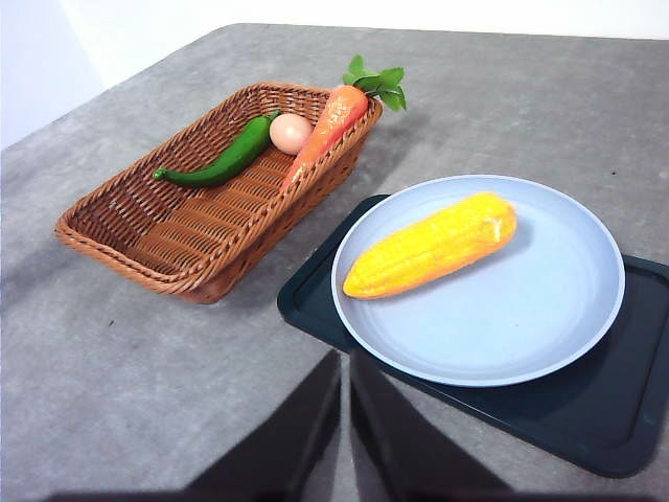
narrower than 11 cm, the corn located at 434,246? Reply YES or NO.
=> YES
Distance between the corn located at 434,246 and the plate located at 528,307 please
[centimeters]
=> 7.7
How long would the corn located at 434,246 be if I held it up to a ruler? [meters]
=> 0.135
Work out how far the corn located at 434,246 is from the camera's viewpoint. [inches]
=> 13.1
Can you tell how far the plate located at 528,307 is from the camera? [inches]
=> 12.9
